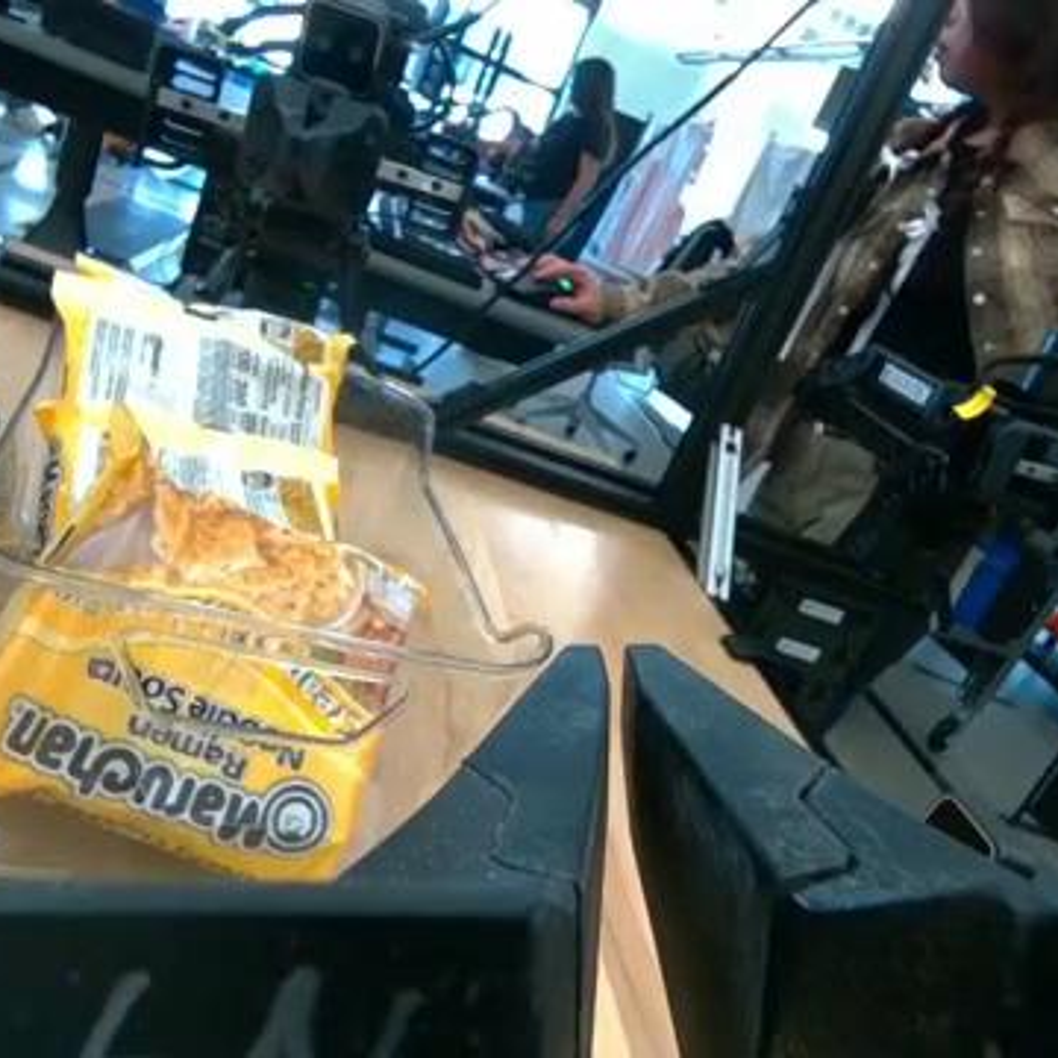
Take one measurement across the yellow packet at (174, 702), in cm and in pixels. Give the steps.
Actual size ≈ 6.1 cm
Opposite edges: (131, 836), (200, 624)
Size in the image = √((200 - 131)² + (836 - 624)²) = 223 px
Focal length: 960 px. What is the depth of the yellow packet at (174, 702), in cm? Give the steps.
Depth = focal length × actual size / size in the image = 960 × 6.1 / 223 = 26.3 cm
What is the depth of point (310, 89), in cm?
52.1
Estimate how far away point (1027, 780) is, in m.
2.931
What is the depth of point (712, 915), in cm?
7.5
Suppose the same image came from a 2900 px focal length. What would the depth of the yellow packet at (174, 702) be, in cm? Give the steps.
Depth = focal length × actual size / size in the image = 2900 × 6.1 / 223 = 79.3 cm
